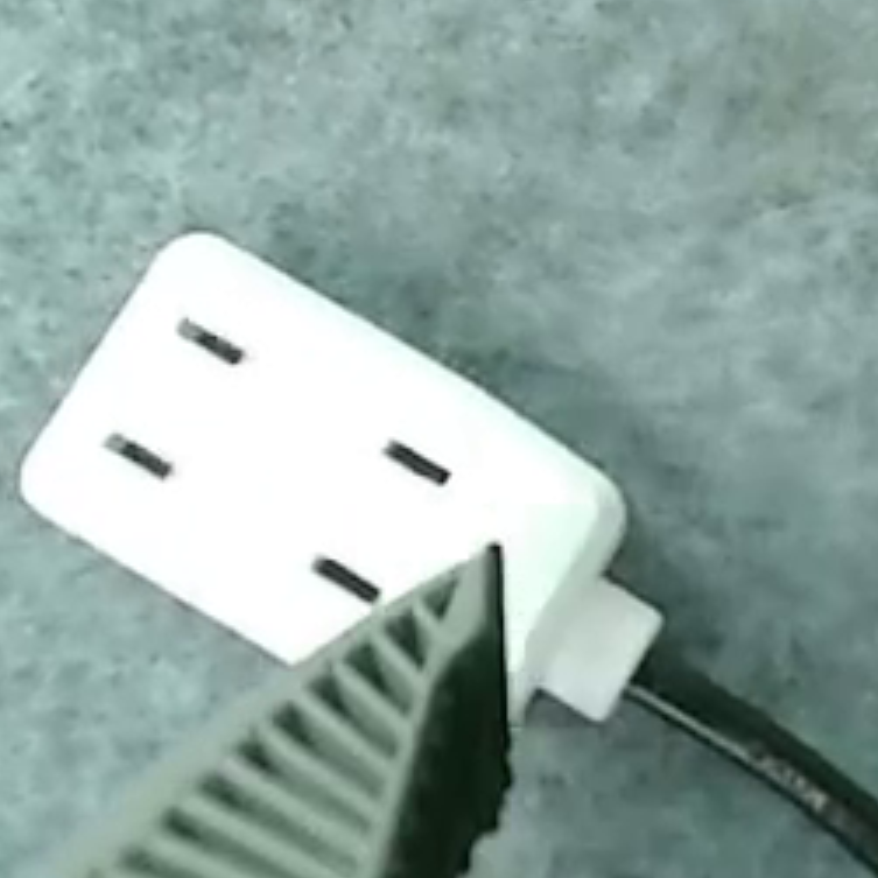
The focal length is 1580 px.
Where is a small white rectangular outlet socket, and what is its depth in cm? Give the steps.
Position in the image: (285, 466)
Opposite edges: (93, 357), (628, 668)
Apparent size = √((628 - 93)² + (668 - 357)²) = 619 px
Actual size ≈ 4.6 cm
Distance = focal length × actual size / apparent size = 1580 × 4.6 / 619 = 11.7 cm
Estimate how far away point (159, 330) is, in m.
0.12
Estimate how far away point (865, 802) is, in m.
0.13
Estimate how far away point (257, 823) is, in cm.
9.4
